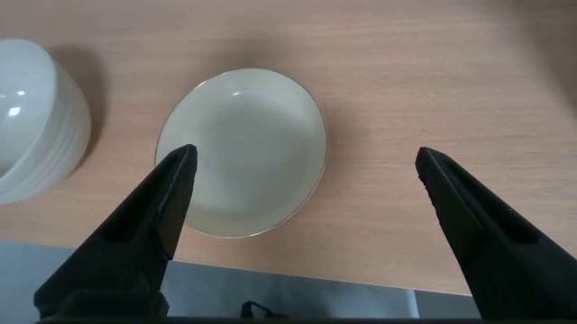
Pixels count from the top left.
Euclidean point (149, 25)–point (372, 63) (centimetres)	28.2
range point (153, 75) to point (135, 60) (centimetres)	3.6
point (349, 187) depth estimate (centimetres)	25.3
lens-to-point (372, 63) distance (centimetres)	28.6
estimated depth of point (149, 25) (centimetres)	37.2
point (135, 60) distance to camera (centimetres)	35.7
